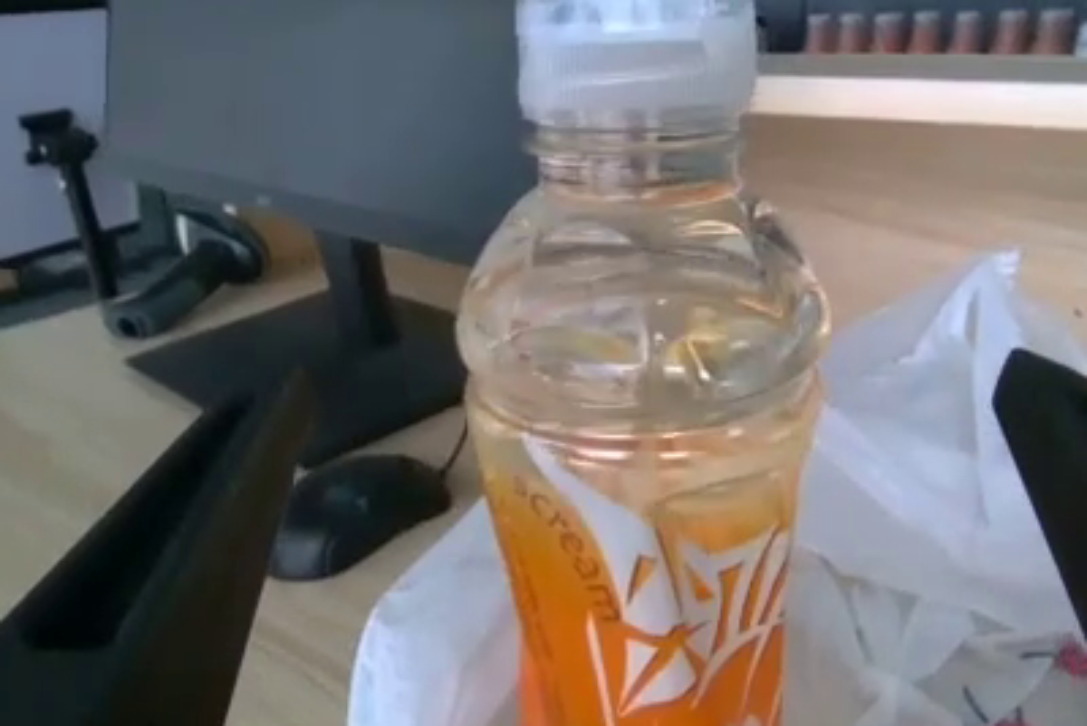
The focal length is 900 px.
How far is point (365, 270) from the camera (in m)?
0.563
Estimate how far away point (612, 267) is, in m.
0.142
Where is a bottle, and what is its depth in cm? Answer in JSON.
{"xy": [642, 308], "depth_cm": 14.2}
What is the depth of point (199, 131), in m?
0.575
